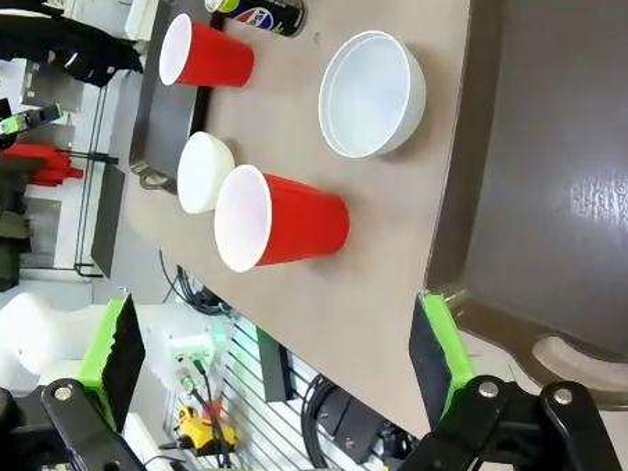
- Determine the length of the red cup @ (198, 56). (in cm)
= 12.2
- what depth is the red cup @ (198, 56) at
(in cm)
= 61.3
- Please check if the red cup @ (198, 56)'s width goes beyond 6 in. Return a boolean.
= False
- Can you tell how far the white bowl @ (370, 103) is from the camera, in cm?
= 47.3
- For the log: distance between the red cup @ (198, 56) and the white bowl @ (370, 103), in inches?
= 9.6
